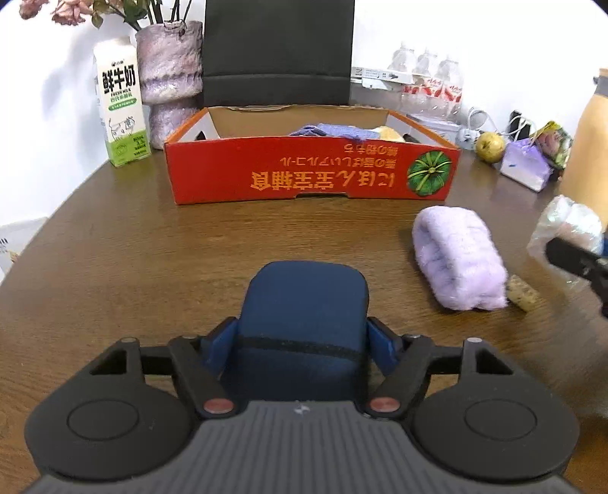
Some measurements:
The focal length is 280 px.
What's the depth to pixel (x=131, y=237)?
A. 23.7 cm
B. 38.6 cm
A.
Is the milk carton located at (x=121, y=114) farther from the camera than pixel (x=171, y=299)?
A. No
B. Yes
B.
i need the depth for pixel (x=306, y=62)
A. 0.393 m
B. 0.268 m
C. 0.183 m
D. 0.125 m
A.
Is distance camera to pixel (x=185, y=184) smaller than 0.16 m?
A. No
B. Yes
A.
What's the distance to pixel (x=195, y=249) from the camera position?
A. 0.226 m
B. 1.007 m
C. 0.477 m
A.
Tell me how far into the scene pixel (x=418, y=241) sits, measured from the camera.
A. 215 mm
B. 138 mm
A.
